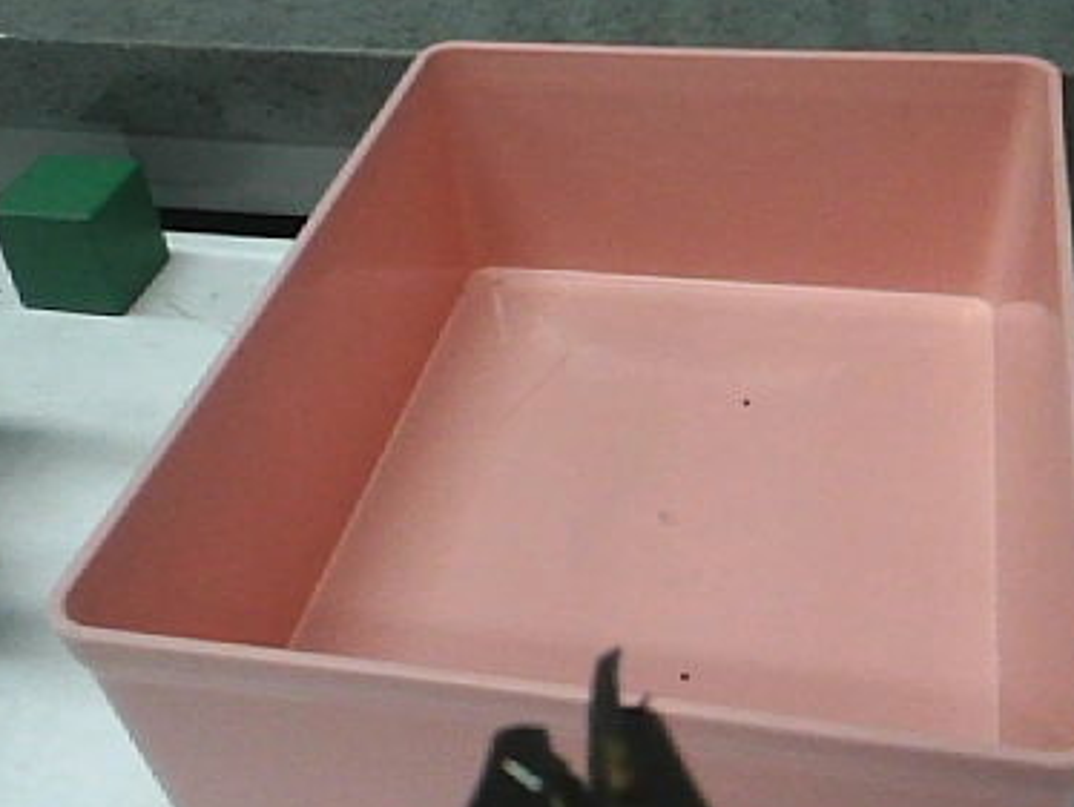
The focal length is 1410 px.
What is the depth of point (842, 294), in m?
0.581
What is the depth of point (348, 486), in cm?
49.4
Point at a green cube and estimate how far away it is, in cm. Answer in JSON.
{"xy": [78, 231], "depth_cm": 58.5}
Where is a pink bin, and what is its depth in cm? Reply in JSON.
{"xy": [664, 354], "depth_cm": 55.8}
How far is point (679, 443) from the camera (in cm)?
51.5
